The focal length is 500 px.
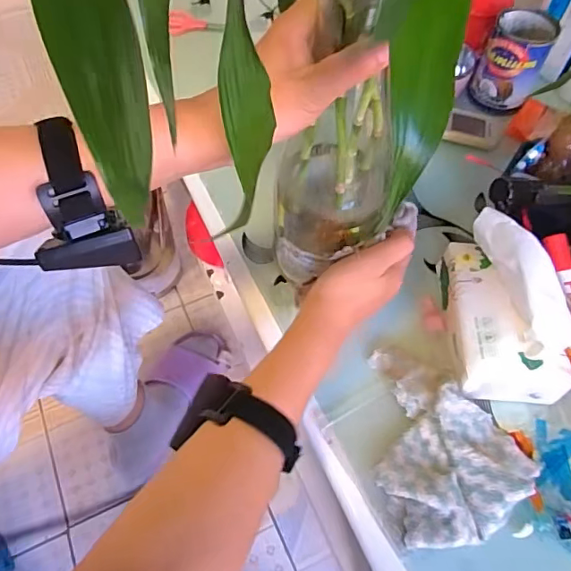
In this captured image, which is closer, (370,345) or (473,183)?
(370,345)

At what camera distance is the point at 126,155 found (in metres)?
0.217

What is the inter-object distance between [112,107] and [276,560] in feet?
2.474

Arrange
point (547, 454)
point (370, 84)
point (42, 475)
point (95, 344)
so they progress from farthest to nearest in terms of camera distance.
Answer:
point (42, 475) > point (95, 344) > point (547, 454) > point (370, 84)

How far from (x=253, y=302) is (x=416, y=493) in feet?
0.773

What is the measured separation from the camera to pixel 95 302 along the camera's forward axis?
19.56 inches

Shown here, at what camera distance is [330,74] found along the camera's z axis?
0.306 metres

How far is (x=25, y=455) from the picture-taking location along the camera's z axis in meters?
0.832

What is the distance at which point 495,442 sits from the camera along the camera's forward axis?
1.445ft

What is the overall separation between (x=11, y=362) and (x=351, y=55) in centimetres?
38.8

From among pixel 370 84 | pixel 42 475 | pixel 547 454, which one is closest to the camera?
pixel 370 84

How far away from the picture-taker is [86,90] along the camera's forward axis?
19.3 centimetres

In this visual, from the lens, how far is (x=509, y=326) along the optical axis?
435 mm

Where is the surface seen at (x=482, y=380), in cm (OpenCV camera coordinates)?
(16.5, 7.9, 43.0)

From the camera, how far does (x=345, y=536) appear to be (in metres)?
0.672

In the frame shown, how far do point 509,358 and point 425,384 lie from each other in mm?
72

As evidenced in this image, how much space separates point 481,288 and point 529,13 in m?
0.387

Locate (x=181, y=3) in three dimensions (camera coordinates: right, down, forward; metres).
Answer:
(-0.169, -0.458, 0.785)

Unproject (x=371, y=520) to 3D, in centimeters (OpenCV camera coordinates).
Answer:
(6.9, 18.9, 41.5)

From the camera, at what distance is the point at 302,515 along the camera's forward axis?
0.783m

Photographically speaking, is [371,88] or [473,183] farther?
[473,183]

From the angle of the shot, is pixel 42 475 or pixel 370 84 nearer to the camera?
pixel 370 84

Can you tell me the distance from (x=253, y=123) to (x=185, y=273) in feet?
2.561
